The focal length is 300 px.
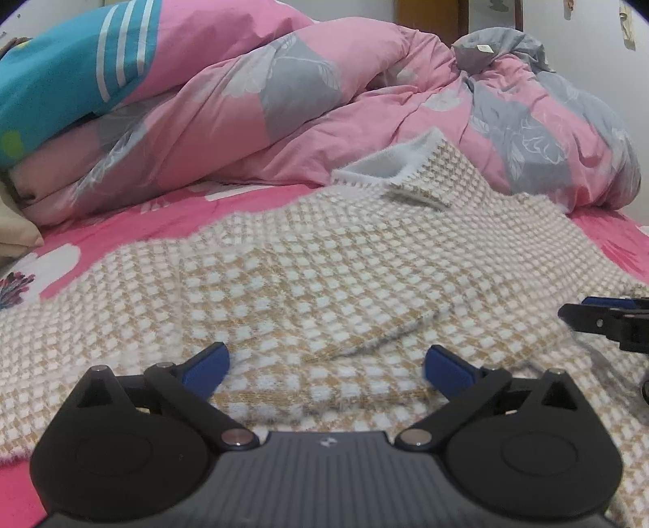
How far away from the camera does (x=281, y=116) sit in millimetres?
368

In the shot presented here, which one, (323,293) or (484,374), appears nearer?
(484,374)

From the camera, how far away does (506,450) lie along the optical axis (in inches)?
1.94

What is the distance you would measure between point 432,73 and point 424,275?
57.1cm

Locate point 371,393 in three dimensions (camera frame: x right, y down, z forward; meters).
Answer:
(0.020, 0.052, 0.128)

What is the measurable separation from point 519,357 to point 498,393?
8.4 centimetres

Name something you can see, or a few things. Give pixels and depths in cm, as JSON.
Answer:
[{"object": "heaped quilt", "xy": [252, 122], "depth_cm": 35.2}, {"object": "collar", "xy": [390, 167], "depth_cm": 34.8}, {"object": "pink bedsheet", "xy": [134, 228], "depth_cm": 29.0}]

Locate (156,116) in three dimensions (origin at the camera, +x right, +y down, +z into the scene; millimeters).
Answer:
(-203, -194, 282)

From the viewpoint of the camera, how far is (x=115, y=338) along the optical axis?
5.98 inches

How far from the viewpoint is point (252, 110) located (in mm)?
342

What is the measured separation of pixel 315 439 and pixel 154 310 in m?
0.154

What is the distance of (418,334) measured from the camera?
16.1cm

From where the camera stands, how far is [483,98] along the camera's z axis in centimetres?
43.7

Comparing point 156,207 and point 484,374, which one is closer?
point 484,374

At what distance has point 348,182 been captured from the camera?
0.372 meters

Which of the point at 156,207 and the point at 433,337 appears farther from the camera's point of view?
the point at 156,207

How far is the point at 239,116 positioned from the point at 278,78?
0.265 feet

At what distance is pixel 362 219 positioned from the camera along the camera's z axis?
10.59 inches
